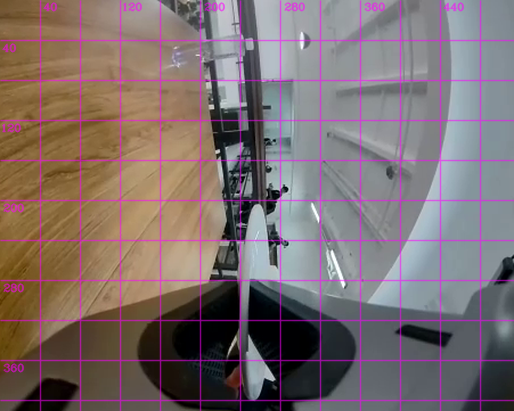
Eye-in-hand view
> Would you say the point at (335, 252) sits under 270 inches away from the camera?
yep
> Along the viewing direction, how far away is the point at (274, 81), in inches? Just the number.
183.1
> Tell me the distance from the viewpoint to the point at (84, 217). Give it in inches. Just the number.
6.8
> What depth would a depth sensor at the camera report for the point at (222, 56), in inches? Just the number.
14.1
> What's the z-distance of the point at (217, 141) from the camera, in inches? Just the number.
34.4
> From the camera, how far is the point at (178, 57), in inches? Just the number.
13.8
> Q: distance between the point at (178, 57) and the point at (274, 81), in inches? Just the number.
220.0
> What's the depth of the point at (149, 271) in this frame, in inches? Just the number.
12.6
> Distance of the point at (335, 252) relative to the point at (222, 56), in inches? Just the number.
194.4
